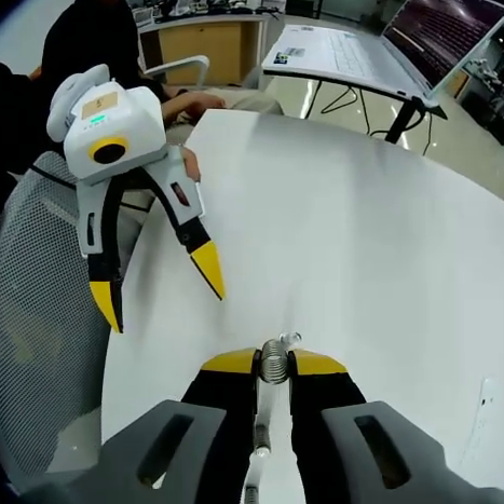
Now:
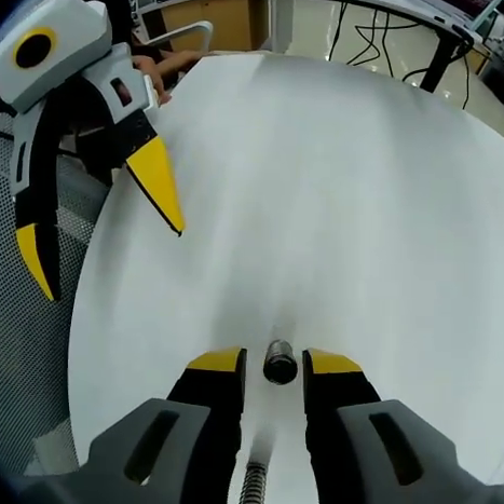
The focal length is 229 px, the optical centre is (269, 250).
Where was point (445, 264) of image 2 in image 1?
[390, 284]
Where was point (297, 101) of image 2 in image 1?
[285, 163]
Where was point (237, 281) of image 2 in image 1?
[249, 298]
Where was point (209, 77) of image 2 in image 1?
[215, 132]
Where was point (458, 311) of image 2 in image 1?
[402, 316]
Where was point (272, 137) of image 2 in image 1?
[268, 196]
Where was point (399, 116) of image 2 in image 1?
[364, 170]
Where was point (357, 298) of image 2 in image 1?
[326, 308]
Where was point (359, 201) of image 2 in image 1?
[328, 243]
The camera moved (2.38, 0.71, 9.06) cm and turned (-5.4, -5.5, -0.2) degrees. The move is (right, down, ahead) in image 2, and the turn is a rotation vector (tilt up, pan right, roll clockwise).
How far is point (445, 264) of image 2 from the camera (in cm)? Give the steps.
Same point in image 1: (390, 284)
Lens distortion: too large to triangulate
Estimated depth ≈ 15.9 cm
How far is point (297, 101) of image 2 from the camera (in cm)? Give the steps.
Same point in image 1: (285, 163)
Lens distortion: too large to triangulate
Estimated depth ≈ 21.8 cm
